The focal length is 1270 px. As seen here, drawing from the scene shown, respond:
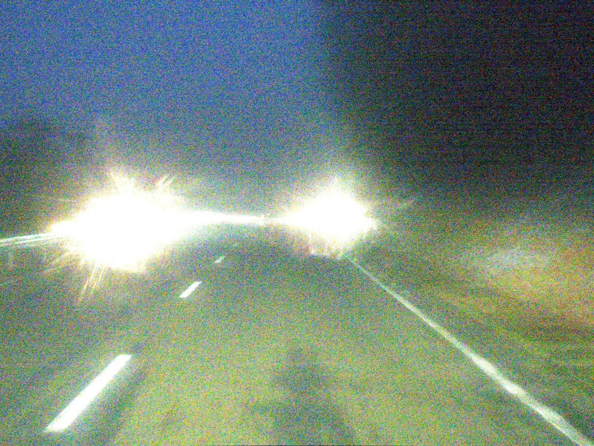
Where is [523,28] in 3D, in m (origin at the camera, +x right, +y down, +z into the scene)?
(5.93, -5.05, 33.33)

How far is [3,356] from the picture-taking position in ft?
40.5

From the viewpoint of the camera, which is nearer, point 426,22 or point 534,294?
point 534,294

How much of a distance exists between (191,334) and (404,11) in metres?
26.5

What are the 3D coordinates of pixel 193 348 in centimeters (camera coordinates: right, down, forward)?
(-108, 130, 1325)

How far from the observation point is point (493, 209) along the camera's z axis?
32.7 meters

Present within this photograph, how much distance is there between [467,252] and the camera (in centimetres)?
2803

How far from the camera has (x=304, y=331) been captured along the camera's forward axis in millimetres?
15428

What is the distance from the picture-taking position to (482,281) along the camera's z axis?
22100mm

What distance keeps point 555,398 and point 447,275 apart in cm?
1411

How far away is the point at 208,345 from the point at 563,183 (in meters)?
16.0

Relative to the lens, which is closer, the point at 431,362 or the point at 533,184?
the point at 431,362

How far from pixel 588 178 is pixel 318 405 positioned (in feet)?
54.9

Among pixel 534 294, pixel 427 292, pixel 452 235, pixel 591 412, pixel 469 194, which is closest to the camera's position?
pixel 591 412

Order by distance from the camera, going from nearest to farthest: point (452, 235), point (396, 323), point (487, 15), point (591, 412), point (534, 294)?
point (591, 412) < point (396, 323) < point (534, 294) < point (487, 15) < point (452, 235)

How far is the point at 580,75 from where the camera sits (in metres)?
27.1

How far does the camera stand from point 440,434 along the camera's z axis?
28.1 ft

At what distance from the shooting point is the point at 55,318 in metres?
16.7

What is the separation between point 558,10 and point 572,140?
553cm

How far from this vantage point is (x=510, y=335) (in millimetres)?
13877

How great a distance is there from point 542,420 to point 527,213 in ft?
59.4

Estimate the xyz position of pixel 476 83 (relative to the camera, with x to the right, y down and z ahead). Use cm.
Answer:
(632, -490, 4491)
